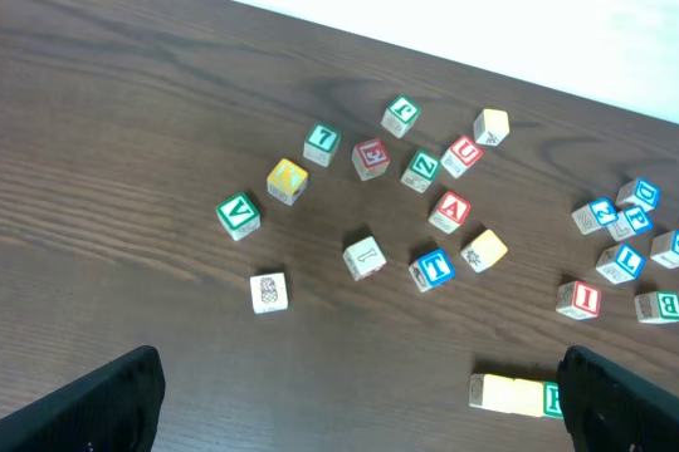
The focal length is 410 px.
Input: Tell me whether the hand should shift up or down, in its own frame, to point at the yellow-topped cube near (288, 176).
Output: You'd move down.
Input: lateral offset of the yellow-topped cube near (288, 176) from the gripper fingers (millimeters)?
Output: Should be 69 millimeters left.
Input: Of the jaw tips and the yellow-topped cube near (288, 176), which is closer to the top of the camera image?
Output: The yellow-topped cube near (288, 176) is nearer the top of the camera image than the jaw tips.
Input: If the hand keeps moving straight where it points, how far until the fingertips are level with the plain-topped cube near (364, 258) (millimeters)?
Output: About 270 millimeters, forward only.
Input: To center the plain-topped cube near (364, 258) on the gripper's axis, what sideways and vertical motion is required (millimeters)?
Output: Shift 6 millimeters right and 129 millimeters down.
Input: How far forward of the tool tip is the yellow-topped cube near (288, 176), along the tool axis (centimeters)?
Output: Approx. 31.9 centimeters.
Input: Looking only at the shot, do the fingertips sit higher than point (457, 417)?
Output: Yes.
